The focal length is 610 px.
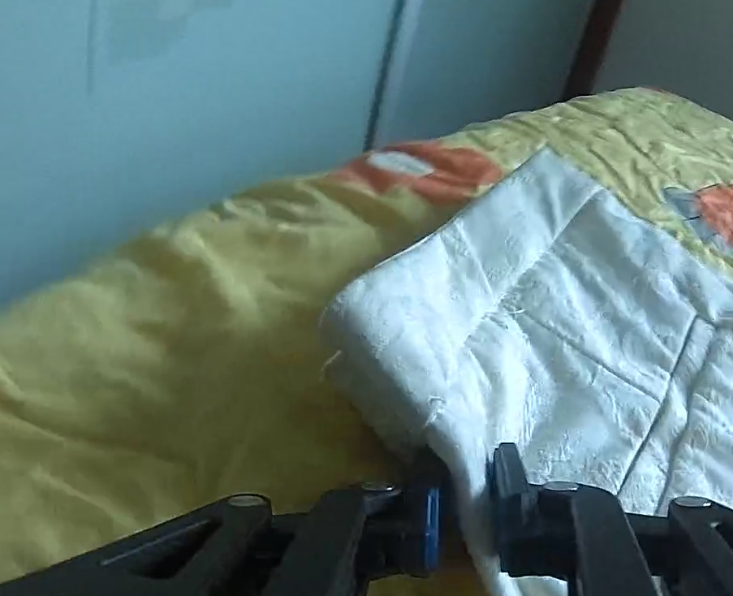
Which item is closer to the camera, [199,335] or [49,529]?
[49,529]

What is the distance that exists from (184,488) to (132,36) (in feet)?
1.576

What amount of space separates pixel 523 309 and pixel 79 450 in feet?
0.480

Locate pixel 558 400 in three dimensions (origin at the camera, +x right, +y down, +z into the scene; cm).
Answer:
(5.9, 3.2, 17.8)

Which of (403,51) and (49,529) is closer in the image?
(49,529)

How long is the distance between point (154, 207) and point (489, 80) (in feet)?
2.376

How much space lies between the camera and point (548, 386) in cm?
18.2

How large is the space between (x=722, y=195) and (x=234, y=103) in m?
0.496

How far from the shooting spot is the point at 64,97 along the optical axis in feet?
1.542

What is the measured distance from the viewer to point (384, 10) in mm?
735

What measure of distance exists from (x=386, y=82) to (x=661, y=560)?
81.6cm

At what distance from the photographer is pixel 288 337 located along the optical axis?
0.614ft

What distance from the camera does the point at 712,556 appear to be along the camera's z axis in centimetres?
6.6

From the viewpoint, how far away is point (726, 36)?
45.09 inches

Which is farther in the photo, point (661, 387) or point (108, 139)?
point (108, 139)

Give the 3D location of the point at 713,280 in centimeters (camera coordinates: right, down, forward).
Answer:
(14.9, -0.9, 23.1)

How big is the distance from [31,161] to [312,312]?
417 millimetres

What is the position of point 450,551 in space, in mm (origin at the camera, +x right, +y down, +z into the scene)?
(19, 61, 137)

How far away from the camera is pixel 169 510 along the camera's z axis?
0.443 feet

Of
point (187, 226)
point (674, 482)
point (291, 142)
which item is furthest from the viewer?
point (291, 142)

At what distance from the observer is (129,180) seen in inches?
22.75

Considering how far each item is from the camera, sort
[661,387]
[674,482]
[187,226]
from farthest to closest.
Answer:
[187,226] > [661,387] > [674,482]

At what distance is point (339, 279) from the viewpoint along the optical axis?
0.711 ft
